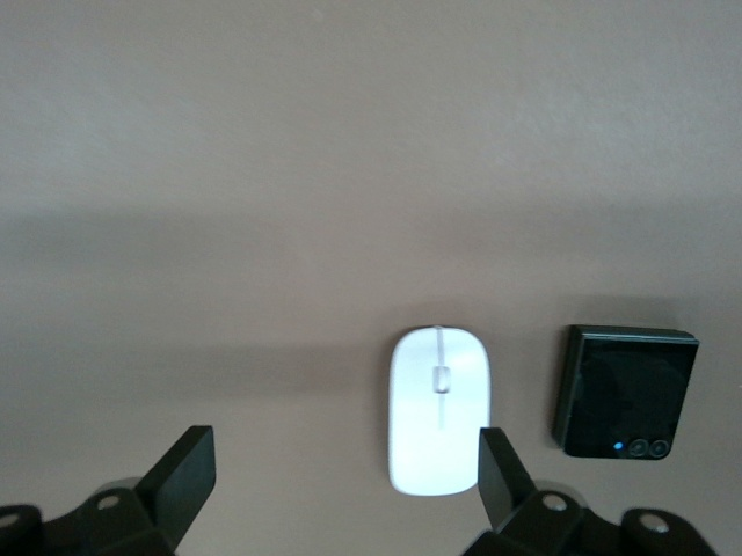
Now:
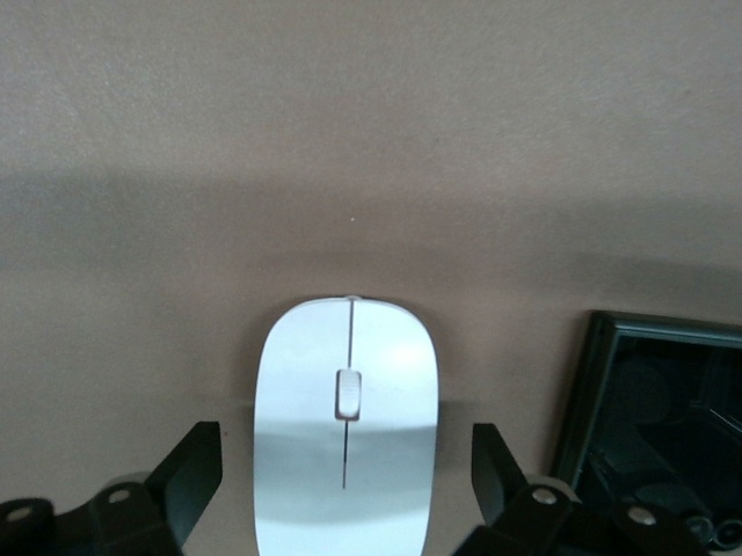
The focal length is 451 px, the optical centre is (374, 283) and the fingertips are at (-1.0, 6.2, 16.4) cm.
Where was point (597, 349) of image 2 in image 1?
[573, 348]
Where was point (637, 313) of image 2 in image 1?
[596, 325]
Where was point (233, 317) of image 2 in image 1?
[371, 340]
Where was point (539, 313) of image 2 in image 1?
[540, 328]
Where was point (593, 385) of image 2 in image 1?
[572, 368]
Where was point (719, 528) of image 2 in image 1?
[652, 445]
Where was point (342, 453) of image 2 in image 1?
[437, 411]
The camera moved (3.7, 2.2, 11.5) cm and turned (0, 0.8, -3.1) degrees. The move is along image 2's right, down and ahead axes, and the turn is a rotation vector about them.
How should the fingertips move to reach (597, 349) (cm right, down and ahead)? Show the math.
Same point in image 1: (573, 348)
Lens distortion: small
With the camera's turn undone = (573, 348) rotated by (0, -0.8, 3.1) degrees = (562, 358)
Disparity in x = 562 - 597 = -35 px
Pixels from centre = 562 - 374 = 188 px
Depth = (focal length · move right - pixels from centre · move ahead) / disparity = (451 · 3.7 - 188 · 11.5) / (-35) = (1668.7 - 2162) / (-35) = -493.3 / (-35) = 14.1 cm
Right of the camera = (x - centre x) · depth / focal length = (597 - 374) · 14.1 / 451 = 7.0 cm
Down from the camera = (y - centre y) · depth / focal length = (349 - 283) · 14.1 / 451 = 2.1 cm
From the fingertips = (right, down, depth) - fingertips = (7.0, 2.1, 14.1) - (-1.0, 6.2, 16.4) = (8.0, -4.1, -2.3) cm
Would the fingertips close on that exact spot? no
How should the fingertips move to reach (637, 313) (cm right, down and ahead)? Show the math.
Same point in image 1: (596, 325)
Lens distortion: small
With the camera's turn undone = (596, 325) rotated by (0, -0.8, 3.1) degrees = (586, 336)
Disparity in x = 586 - 637 = -51 px
Pixels from centre = 586 - 374 = 212 px
Depth = (focal length · move right - pixels from centre · move ahead) / disparity = (451 · 3.7 - 212 · 11.5) / (-51) = (1668.7 - 2438) / (-51) = -769.3 / (-51) = 15.1 cm
Right of the camera = (x - centre x) · depth / focal length = (637 - 374) · 15.1 / 451 = 8.8 cm
Down from the camera = (y - centre y) · depth / focal length = (313 - 283) · 15.1 / 451 = 1.0 cm
From the fingertips = (right, down, depth) - fingertips = (8.8, 1.0, 15.1) - (-1.0, 6.2, 16.4) = (9.8, -5.2, -1.3) cm
Would the fingertips close on that exact spot? no
